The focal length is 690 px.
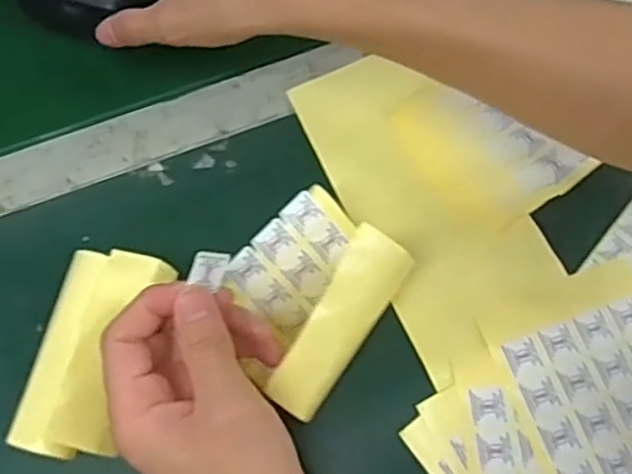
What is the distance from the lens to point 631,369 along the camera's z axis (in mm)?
366

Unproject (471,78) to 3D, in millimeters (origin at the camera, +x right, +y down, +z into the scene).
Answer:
(74, -77, 321)

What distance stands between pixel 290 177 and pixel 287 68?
3.07 inches

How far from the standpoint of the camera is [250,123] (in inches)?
16.59

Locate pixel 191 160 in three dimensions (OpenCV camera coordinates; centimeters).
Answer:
(-7.5, -4.8, 41.5)

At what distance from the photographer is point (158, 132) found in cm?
42.4

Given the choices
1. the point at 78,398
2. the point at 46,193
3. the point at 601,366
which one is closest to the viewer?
the point at 78,398

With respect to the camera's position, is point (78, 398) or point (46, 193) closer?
point (78, 398)

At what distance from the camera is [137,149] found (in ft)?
1.38

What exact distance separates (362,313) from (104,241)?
165mm

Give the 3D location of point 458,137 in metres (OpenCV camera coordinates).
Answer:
(0.084, -0.060, 0.398)

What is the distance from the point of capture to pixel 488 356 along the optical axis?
0.37 m

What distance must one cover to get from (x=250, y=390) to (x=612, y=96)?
19.9cm

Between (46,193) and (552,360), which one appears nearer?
(552,360)

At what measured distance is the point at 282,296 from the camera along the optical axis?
1.214 feet

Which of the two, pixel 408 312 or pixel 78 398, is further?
pixel 408 312

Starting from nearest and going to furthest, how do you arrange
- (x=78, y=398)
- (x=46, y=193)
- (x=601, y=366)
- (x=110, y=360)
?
(x=110, y=360) < (x=78, y=398) < (x=601, y=366) < (x=46, y=193)

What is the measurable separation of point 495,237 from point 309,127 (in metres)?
0.13

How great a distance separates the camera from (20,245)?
404 millimetres

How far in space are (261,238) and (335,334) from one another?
0.212 feet

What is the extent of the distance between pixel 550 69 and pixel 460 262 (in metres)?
0.13

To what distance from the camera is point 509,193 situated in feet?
1.28

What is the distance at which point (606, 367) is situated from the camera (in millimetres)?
368
